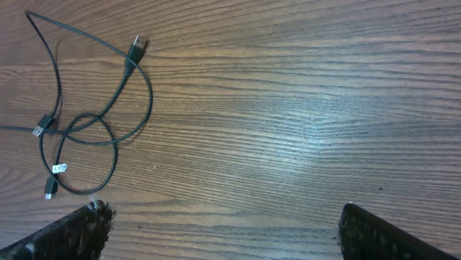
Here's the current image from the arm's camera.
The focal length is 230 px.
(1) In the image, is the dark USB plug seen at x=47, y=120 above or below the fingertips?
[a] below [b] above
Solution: b
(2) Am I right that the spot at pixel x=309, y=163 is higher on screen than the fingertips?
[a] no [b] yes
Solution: b
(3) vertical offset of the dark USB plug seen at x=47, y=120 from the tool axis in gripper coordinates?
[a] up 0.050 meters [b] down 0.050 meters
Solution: b
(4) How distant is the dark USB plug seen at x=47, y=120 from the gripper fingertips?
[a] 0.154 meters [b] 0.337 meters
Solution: b
